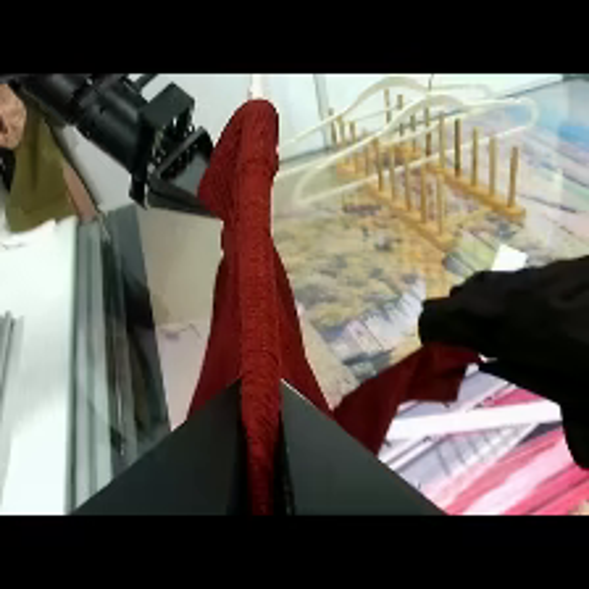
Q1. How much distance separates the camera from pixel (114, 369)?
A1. About 75.2 cm from the camera.

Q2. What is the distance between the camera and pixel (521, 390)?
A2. Estimated at 57.3 cm.

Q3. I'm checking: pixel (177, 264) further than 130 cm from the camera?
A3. No

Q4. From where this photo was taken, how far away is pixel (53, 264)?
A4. 100.8 cm.

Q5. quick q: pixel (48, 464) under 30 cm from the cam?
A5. No

